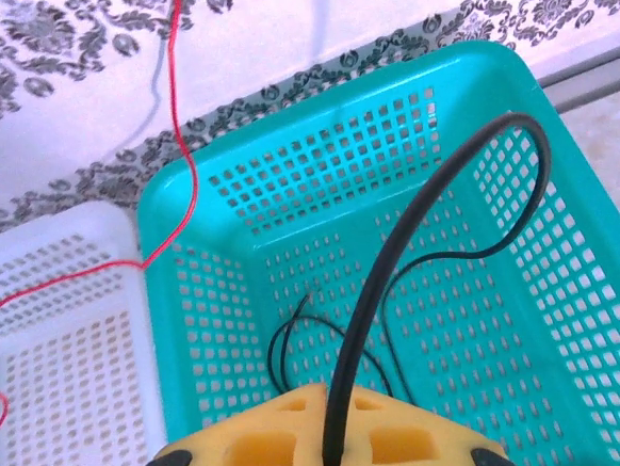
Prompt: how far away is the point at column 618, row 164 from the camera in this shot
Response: Around 0.314 meters.

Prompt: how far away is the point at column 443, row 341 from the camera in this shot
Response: Around 0.299 meters.

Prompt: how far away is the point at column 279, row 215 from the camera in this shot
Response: Around 0.345 meters.

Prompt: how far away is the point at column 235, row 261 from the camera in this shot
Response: Around 0.345 meters.

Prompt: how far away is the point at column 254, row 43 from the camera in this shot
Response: Around 0.261 meters.

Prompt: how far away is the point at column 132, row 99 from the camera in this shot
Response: Around 0.275 meters.

